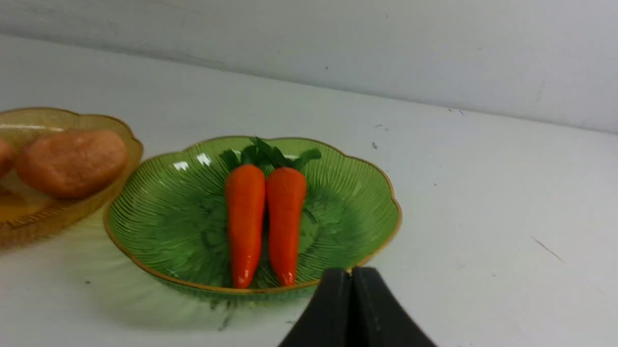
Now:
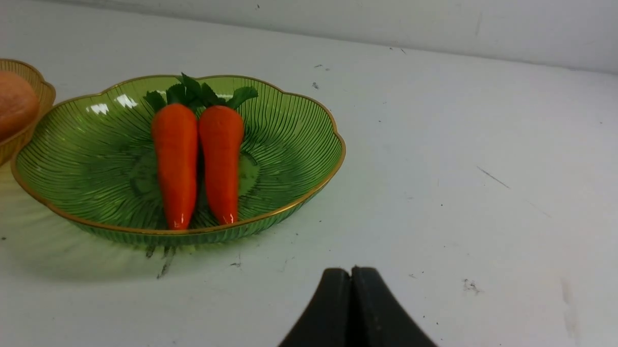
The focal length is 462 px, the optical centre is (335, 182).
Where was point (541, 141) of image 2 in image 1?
[604, 215]
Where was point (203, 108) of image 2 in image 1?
[271, 167]
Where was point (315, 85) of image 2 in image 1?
[374, 145]
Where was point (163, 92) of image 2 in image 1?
[237, 152]
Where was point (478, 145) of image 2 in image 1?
[537, 215]
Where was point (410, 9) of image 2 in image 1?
[471, 74]
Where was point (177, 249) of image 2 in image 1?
[239, 303]
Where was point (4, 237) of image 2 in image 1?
[88, 281]
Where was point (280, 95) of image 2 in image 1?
[342, 157]
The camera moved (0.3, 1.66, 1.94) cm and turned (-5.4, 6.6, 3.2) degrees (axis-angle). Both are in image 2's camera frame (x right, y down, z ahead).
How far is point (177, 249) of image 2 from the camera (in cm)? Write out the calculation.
Match in image 1: (239, 303)
Lens distortion: small
With the camera's turn undone = (239, 303) rotated by (5.4, -6.6, -3.2) degrees = (190, 267)
Parallax in y = 267 - 249 = 18 px
Pixels from centre = 267 - 182 = 85 px
Depth = (focal length · move down - pixels from centre · move ahead) / parallax = (462 · 1.66 - 85 · 1.94) / 18 = (766.92 - 164.9) / 18 = 602.02 / 18 = 33.4 cm
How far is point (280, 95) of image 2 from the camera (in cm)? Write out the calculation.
Match in image 1: (342, 157)
Lens distortion: small
With the camera's turn undone = (342, 157) rotated by (5.4, -6.6, -3.2) degrees = (286, 114)
Parallax in y = 114 - 95 = 19 px
Pixels from centre = 114 - 182 = -68 px
Depth = (focal length · move down - pixels from centre · move ahead) / parallax = (462 · 1.66 - (-68) · 1.94) / 19 = (766.92 - (-131.92)) / 19 = 898.84 / 19 = 47.3 cm
